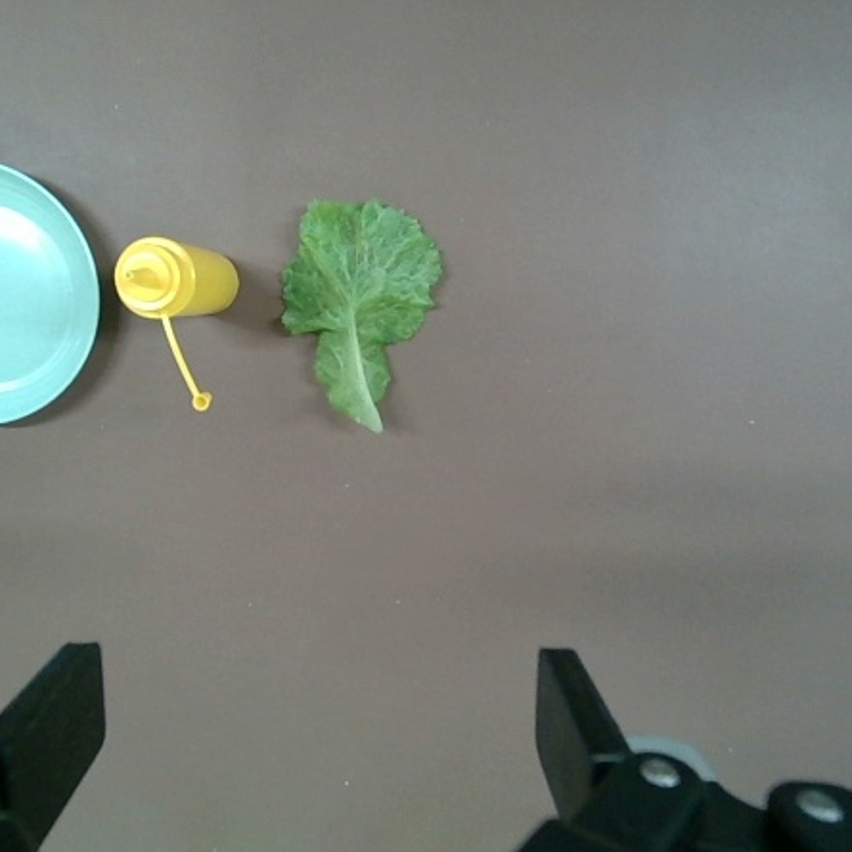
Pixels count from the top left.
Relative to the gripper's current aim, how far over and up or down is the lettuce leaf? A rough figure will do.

0.01 m to the right; 0.11 m up.

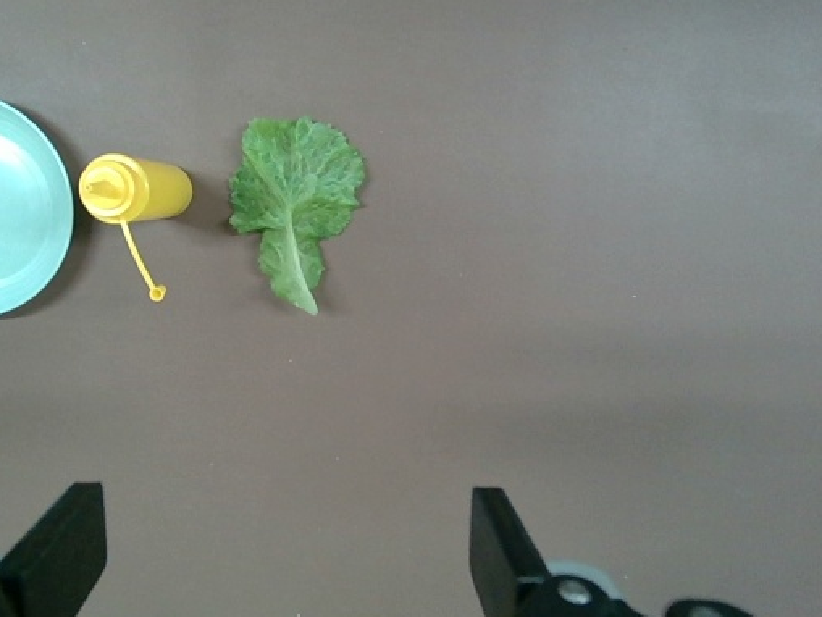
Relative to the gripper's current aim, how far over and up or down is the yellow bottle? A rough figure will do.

0.13 m to the left; 0.09 m up.

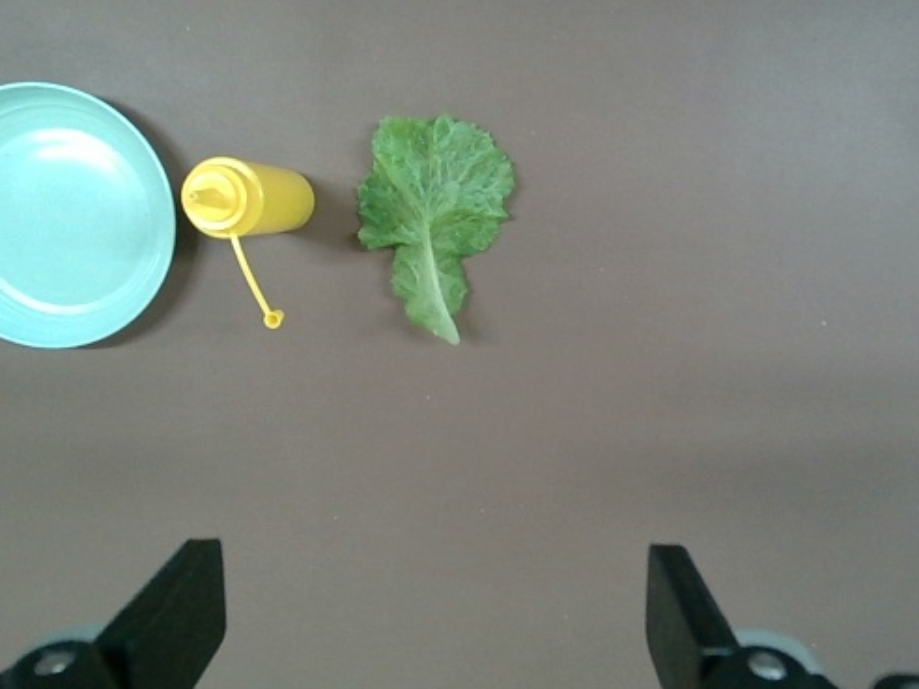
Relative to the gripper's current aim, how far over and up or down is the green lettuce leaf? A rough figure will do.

0.03 m to the left; 0.09 m up.

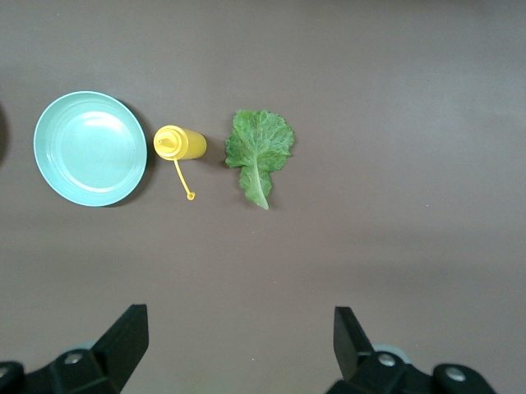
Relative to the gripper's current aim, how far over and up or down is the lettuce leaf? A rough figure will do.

0.01 m to the right; 0.11 m up.

